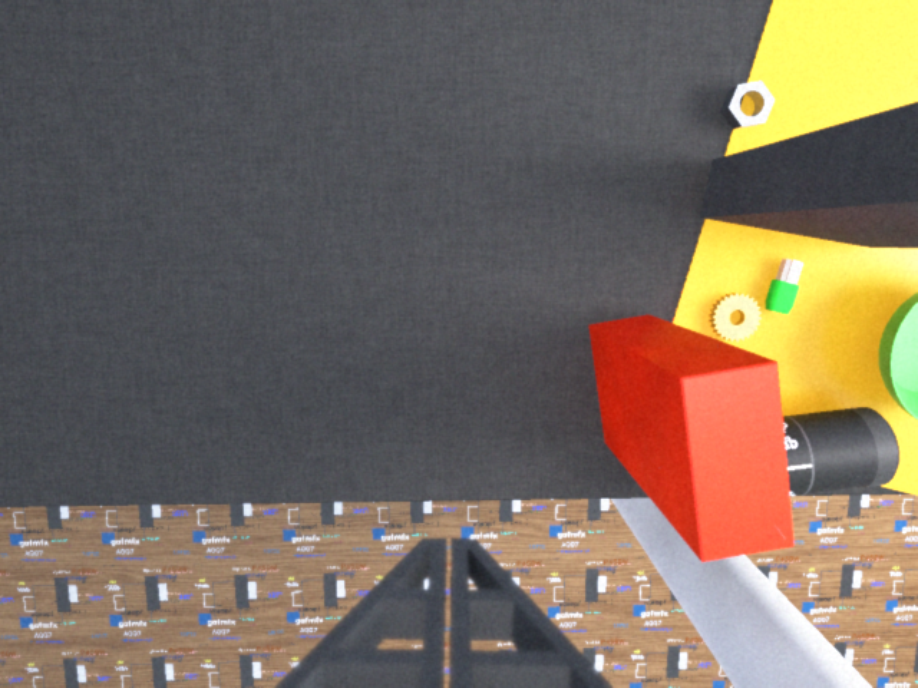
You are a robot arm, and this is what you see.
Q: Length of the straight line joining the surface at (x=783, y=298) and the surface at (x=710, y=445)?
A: 0.204 metres
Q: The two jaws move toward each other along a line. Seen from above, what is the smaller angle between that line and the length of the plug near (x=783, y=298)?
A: 78°
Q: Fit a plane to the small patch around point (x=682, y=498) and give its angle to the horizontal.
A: 90°
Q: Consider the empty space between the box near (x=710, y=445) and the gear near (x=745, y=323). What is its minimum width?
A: 0.041 metres
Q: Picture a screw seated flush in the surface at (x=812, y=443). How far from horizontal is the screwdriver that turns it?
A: 55°
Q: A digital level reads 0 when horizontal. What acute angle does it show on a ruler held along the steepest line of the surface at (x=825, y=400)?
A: 0°
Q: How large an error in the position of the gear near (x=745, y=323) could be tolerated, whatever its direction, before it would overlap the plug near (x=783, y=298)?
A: 0.005 metres
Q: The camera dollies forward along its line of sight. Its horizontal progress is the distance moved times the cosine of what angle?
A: 81°
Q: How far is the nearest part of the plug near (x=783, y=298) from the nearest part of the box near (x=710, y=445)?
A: 0.079 metres
